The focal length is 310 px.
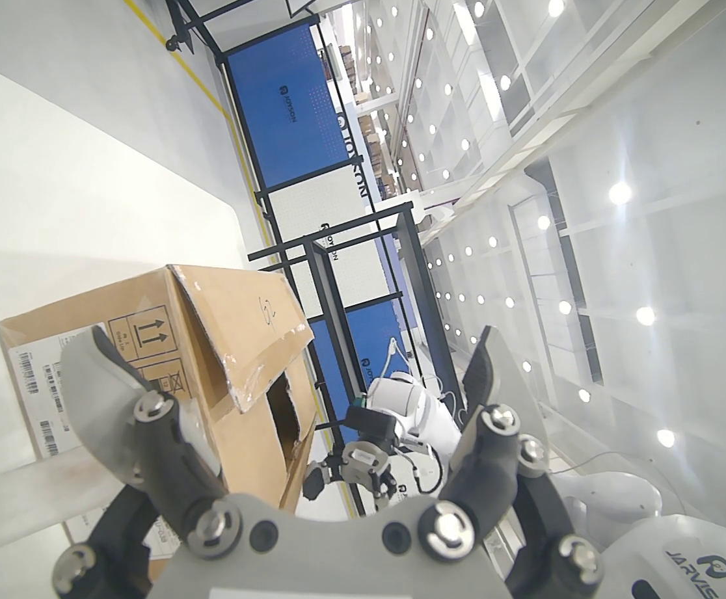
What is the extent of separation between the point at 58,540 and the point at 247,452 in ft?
0.52

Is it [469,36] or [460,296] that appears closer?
[469,36]

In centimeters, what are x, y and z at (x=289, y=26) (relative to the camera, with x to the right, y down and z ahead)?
(-74.7, -280.3, 315.1)

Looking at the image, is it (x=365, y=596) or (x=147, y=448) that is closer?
(x=365, y=596)

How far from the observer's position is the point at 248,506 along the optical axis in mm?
56

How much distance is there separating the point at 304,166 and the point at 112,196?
10.173ft

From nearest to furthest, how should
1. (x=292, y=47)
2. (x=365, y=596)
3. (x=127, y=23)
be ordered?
(x=365, y=596) → (x=127, y=23) → (x=292, y=47)

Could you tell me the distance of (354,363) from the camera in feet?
4.52

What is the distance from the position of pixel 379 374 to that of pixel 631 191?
4.36 meters

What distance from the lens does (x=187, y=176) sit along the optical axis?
1.96 metres

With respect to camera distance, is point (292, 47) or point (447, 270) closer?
point (292, 47)

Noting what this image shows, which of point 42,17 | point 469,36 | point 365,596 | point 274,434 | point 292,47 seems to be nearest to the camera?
point 365,596

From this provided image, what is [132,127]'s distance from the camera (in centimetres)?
150.1

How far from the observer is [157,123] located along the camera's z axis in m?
1.75

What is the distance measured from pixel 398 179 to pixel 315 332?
12.540 feet

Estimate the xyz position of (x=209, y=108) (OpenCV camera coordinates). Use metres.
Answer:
(-1.358, -1.706, 2.683)

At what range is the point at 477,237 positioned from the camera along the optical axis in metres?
6.31

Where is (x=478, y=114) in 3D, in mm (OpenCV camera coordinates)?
(1778, -2848, 5029)

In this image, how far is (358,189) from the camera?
3.17 m

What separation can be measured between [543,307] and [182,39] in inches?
234.11

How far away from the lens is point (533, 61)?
438.7cm

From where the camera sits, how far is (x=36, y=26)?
992 millimetres

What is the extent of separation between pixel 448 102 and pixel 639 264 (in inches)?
146.91
